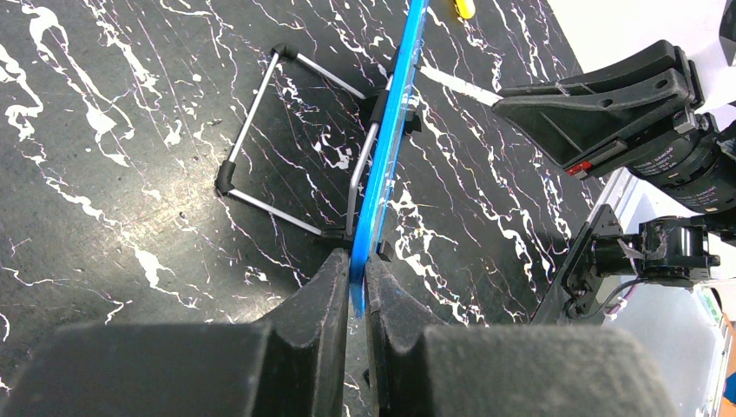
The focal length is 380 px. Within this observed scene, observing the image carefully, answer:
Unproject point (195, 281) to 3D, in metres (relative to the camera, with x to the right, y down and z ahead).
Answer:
(-0.126, 0.052, 0.285)

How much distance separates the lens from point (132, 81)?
0.280 m

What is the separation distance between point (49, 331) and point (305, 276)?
0.588ft

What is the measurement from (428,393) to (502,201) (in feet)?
1.628

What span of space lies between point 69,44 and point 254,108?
13.4cm

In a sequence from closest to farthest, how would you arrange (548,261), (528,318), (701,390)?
(528,318), (548,261), (701,390)

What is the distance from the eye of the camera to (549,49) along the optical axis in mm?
612

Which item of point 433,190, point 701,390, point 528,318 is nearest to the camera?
point 433,190

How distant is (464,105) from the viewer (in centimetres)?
47.8

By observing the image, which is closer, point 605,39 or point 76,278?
point 76,278

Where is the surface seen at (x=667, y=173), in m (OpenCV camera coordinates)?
(0.242, -0.031, 0.294)

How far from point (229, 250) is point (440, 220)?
23.5 cm

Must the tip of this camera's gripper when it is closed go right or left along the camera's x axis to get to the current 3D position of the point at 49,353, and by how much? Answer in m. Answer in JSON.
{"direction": "left", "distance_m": 0.025}

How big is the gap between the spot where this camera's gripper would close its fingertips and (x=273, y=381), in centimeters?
11.2

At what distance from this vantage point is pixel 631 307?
0.637 meters

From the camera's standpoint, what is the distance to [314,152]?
354mm

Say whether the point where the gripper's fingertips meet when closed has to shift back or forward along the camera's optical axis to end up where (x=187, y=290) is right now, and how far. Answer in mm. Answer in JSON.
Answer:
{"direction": "forward", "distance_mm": 131}

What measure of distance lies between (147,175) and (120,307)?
9.6cm

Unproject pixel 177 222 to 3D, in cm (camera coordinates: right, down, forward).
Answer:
(-13.9, 0.8, 28.3)

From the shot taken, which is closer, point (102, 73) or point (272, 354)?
point (272, 354)

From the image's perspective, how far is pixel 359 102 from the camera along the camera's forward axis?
1.281 ft

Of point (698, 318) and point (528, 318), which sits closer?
point (528, 318)

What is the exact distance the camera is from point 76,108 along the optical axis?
0.850 ft

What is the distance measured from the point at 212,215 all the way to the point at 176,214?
0.026 metres

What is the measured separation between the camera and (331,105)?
371mm

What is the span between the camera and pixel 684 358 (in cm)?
72.3

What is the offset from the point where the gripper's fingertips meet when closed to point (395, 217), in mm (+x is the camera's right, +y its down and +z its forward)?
(38, -12, 245)
